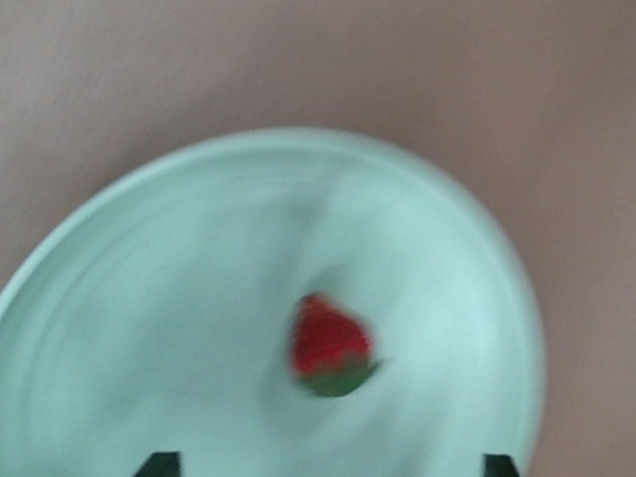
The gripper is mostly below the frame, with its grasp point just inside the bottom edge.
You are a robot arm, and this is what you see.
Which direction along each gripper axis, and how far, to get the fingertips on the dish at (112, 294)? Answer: Move the gripper 7.4 cm left, 4.7 cm up and 2.8 cm forward.
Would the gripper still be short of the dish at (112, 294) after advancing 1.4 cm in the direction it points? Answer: Yes
